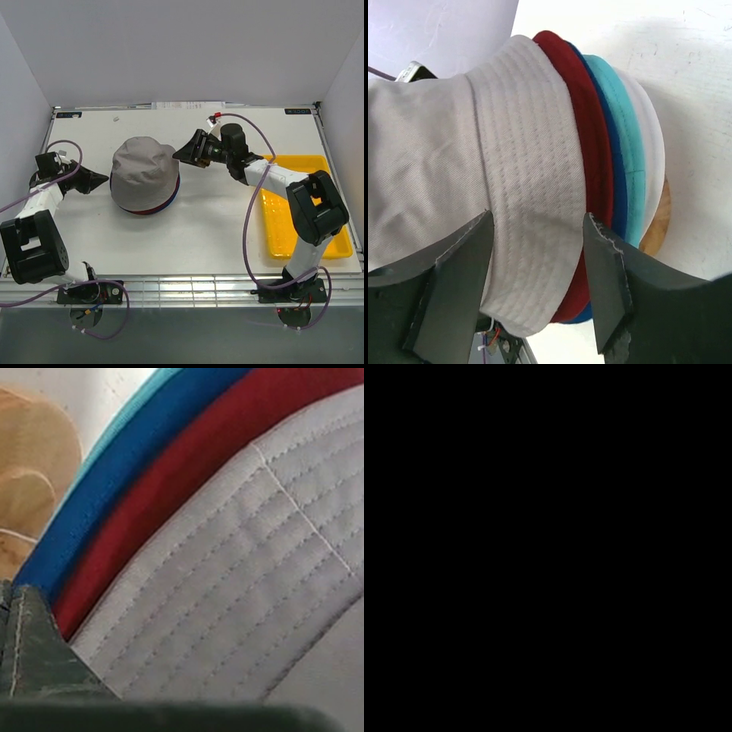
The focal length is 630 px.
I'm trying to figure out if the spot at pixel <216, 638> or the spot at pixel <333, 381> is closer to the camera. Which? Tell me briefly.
Should be the spot at pixel <216, 638>.
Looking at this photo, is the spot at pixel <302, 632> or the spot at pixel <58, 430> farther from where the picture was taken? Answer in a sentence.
That would be the spot at pixel <58, 430>.
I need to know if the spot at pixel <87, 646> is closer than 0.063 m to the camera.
no
